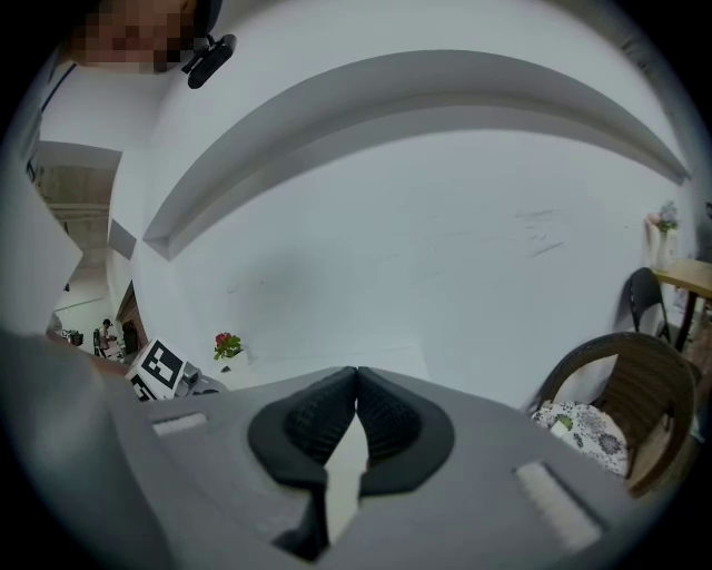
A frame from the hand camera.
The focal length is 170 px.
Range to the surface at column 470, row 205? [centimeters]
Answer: Close to 36.2 cm.
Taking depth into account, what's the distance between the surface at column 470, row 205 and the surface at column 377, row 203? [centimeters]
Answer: Straight line: 24.2 cm.
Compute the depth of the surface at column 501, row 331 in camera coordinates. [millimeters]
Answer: Estimated at 393 mm.
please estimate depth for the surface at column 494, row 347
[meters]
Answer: Maybe 0.405 m.
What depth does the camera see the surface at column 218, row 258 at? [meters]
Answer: Estimated at 0.561 m.
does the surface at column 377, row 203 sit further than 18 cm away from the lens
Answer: yes
